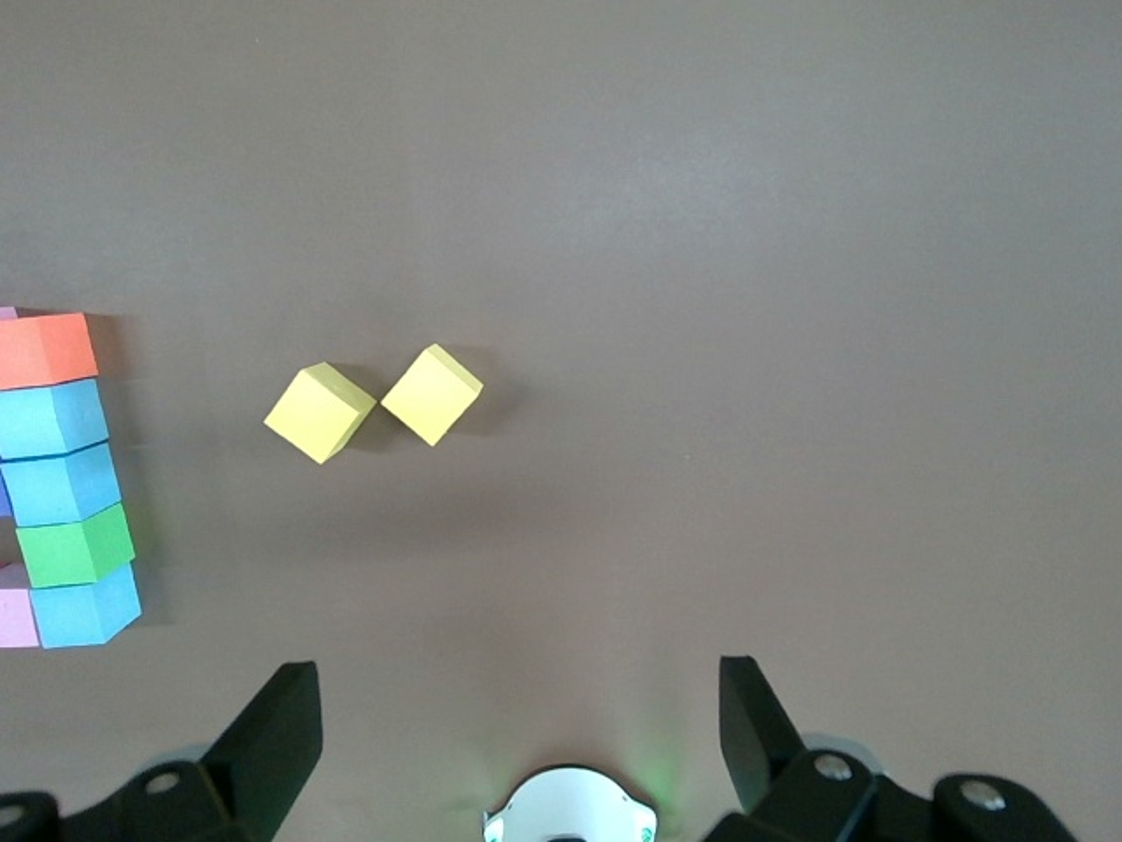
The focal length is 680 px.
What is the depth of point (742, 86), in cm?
59.4
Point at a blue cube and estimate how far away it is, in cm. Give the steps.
Pixel: (56, 490)
Edge pixels: (55, 456), (67, 521)
Span in pixels = √((67 − 55)² + (521 − 456)²) = 66 px
Physical span ≈ 6.1 cm
Depth = focal length × physical span / span in pixels = 680 × 6.1 / 66 = 62.8 cm
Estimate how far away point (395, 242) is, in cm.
62.1
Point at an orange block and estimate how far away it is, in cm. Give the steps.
Pixel: (44, 349)
Edge pixels: (43, 315), (49, 385)
Span in pixels = √((49 − 43)² + (385 − 315)²) = 70 px
Physical span ≈ 6.1 cm
Depth = focal length × physical span / span in pixels = 680 × 6.1 / 70 = 59.3 cm
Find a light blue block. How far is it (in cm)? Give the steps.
Pixel: (48, 420)
Edge pixels: (46, 386), (55, 454)
Span in pixels = √((55 − 46)² + (454 − 386)²) = 69 px
Physical span ≈ 6.1 cm
Depth = focal length × physical span / span in pixels = 680 × 6.1 / 69 = 60.1 cm
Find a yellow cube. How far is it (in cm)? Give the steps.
Pixel: (321, 407)
Edge pixels: (295, 444), (344, 378)
Span in pixels = √((344 − 295)² + (444 − 378)²) = 82 px
Physical span ≈ 7.3 cm
Depth = focal length × physical span / span in pixels = 680 × 7.3 / 82 = 60.5 cm
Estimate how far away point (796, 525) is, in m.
0.679
